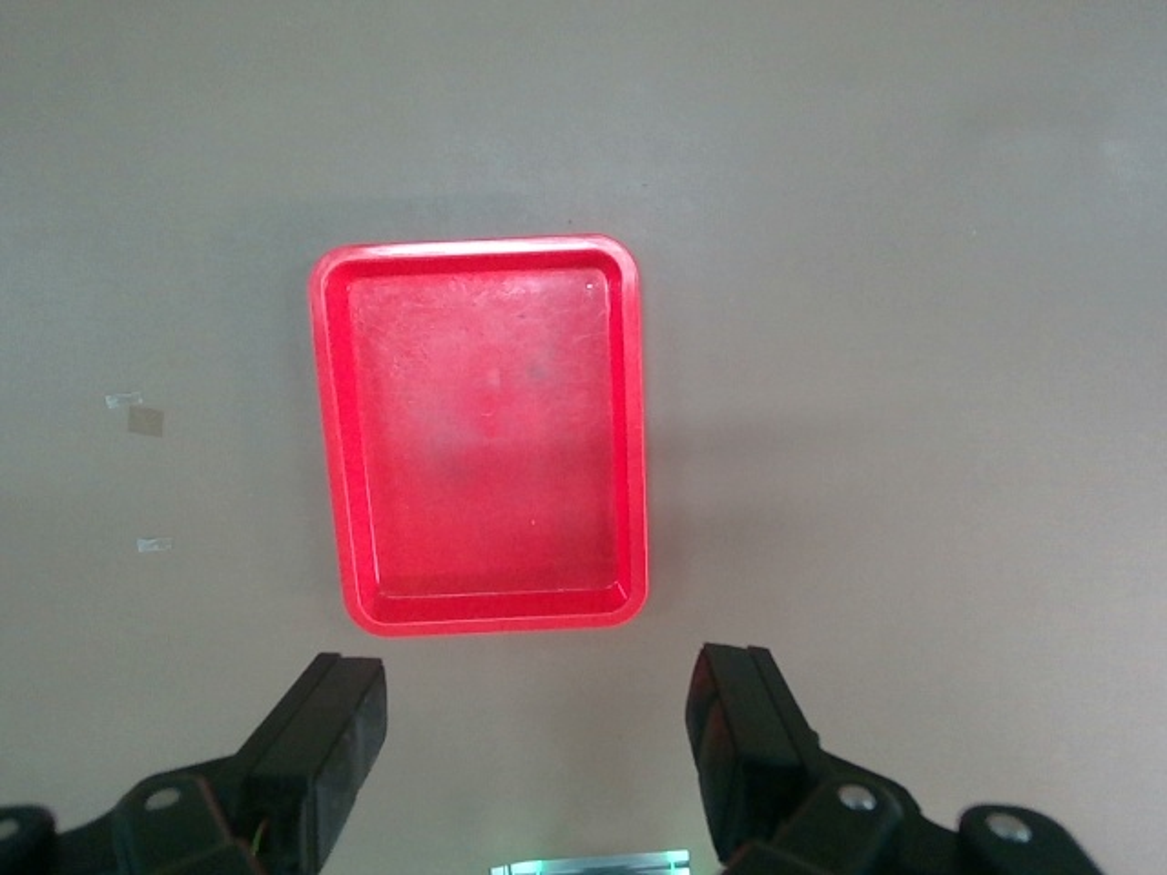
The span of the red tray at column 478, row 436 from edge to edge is 10 inches.
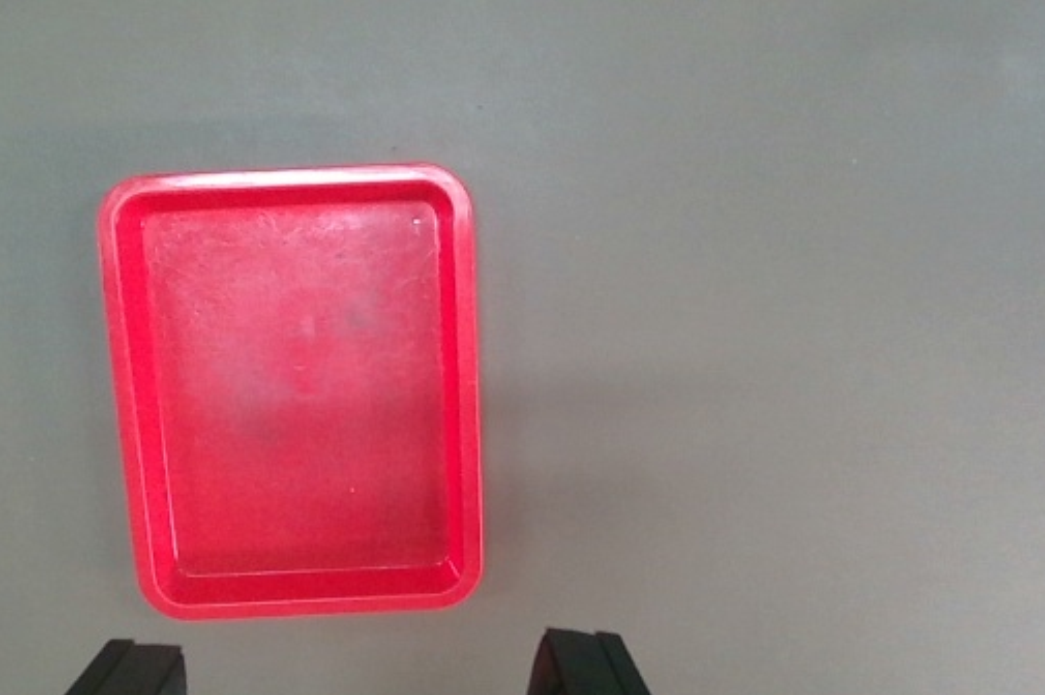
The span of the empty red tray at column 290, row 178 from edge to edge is 11 inches.
